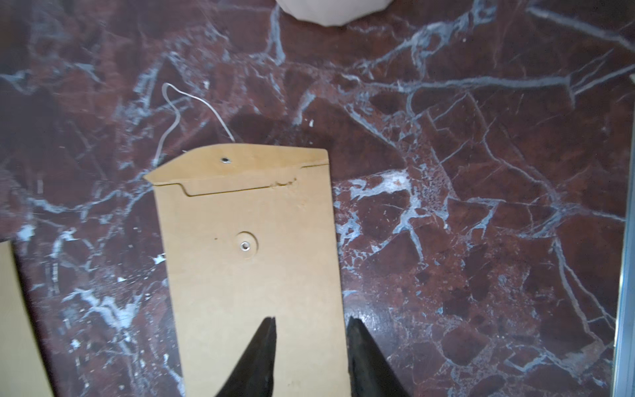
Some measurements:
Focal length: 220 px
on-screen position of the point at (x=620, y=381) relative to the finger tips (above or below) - Below.
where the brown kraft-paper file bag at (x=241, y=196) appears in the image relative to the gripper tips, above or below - Above.
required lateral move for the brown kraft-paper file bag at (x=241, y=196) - Left.
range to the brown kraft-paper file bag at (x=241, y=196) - 0.21 meters.
